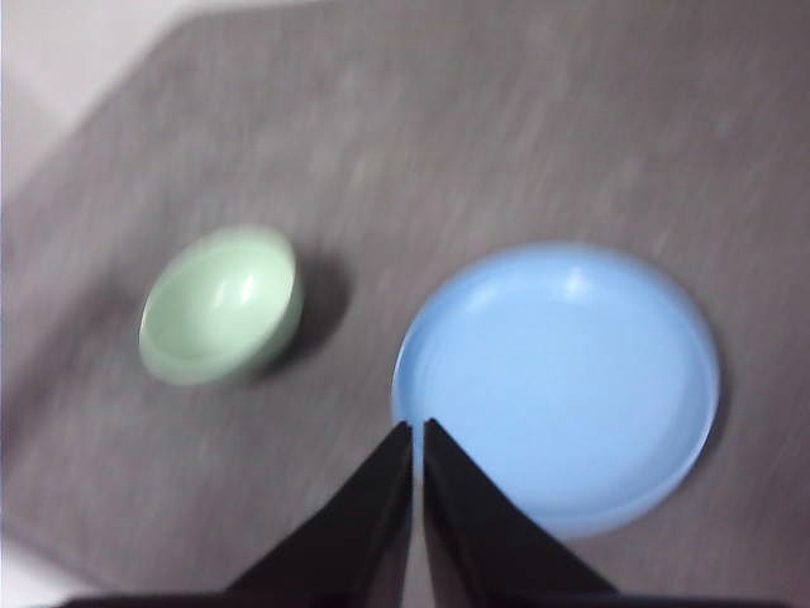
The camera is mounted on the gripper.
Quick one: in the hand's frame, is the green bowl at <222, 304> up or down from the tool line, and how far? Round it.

11 centimetres down

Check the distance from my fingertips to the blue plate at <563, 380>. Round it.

roughly 28 centimetres

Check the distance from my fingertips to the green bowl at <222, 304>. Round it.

roughly 42 centimetres

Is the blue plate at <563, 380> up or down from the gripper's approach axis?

down

